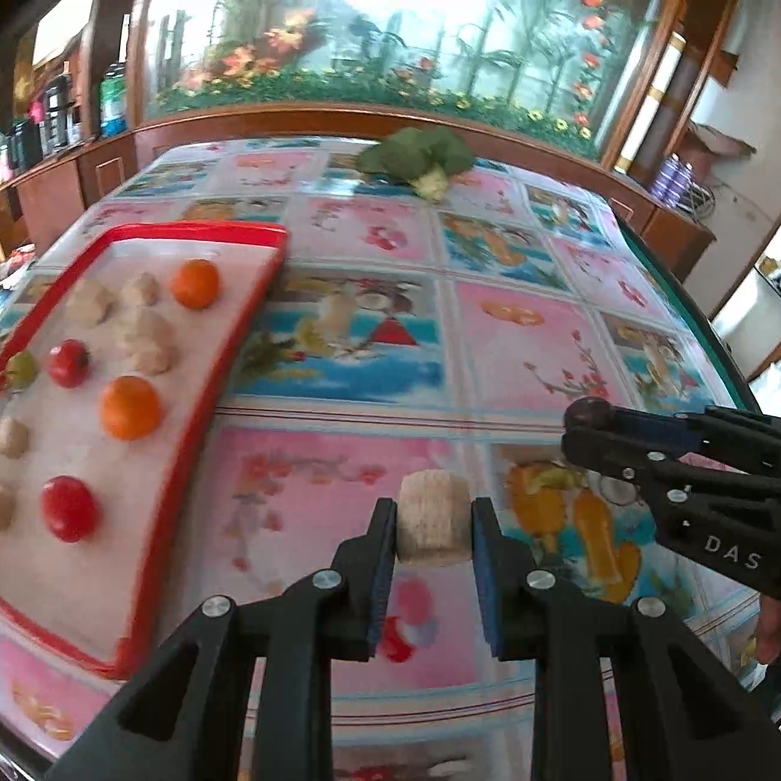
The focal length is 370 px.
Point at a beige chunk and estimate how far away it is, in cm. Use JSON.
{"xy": [432, 524], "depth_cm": 10.3}
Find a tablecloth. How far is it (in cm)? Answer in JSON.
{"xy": [527, 361], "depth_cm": 24.9}
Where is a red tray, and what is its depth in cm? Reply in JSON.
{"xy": [209, 397], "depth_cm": 15.4}
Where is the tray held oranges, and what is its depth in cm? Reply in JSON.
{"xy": [131, 408], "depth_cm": 13.1}
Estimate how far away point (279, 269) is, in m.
0.237
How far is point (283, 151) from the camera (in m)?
0.394
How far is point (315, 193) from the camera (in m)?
0.341
